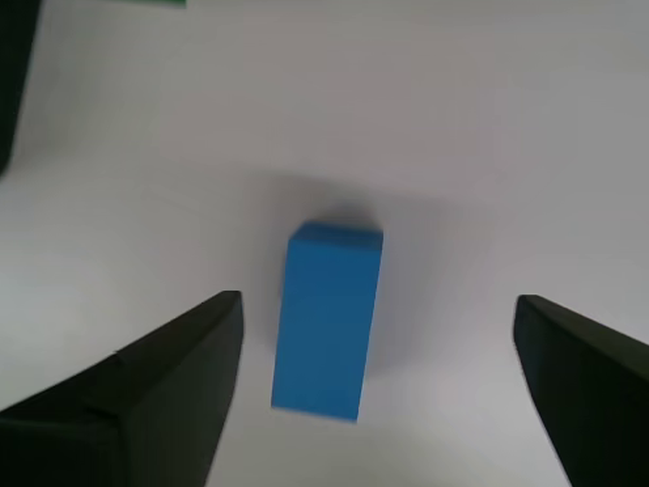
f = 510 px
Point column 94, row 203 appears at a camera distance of 10.0 inches.
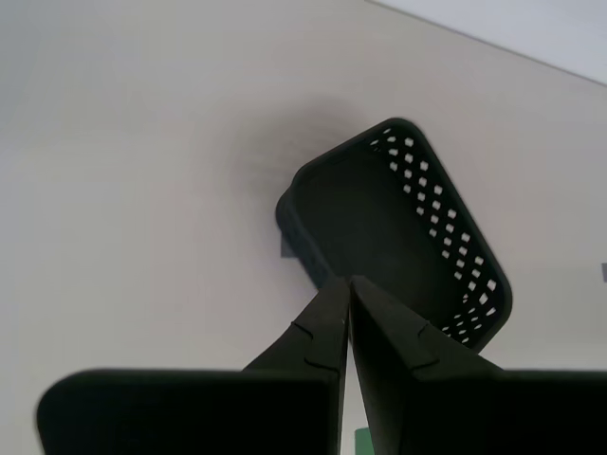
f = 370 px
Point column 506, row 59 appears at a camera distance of 16.9 inches.
